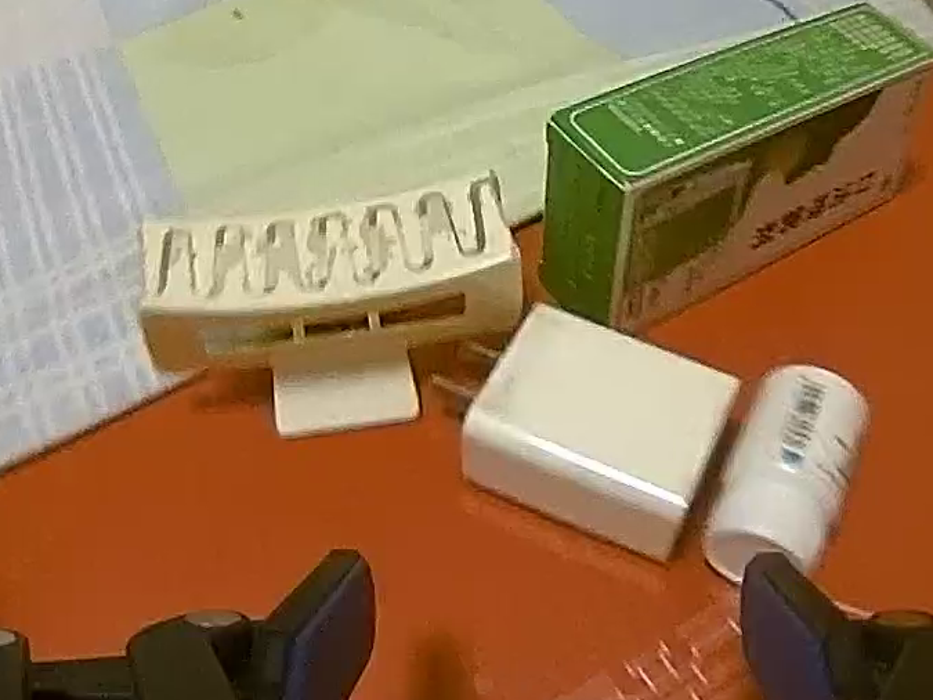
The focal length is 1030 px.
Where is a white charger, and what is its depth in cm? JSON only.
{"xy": [597, 447], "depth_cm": 21.6}
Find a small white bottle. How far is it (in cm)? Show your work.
Location: (787, 465)
Edge pixels: (725, 458), (844, 496)
Size in the image = √((844 - 725)² + (496 - 458)²) = 125 px
Real size ≈ 2.7 cm
Distance = focal length · real size / size in the image = 1030 · 2.7 / 125 = 22.2 cm
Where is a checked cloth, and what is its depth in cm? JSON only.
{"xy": [307, 51], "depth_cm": 32.9}
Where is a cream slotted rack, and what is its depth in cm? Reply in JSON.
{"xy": [329, 273], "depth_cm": 22.0}
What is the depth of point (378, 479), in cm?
23.5
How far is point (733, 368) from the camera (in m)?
0.265
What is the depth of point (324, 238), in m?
0.226
